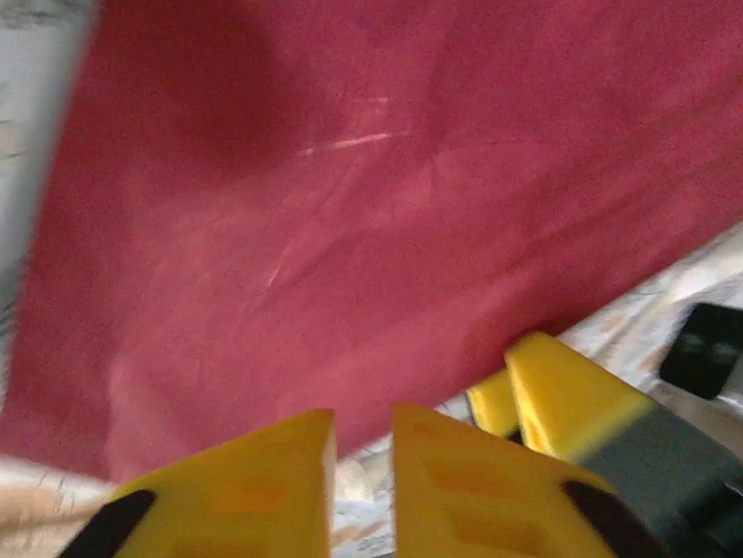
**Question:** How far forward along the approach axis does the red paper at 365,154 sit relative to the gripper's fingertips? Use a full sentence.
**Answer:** In the pointing direction, the distance still to close between the jaws and the red paper at 365,154 is 49 mm.

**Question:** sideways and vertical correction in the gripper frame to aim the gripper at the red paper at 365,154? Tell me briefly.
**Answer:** Shift 2 mm right and 37 mm up.

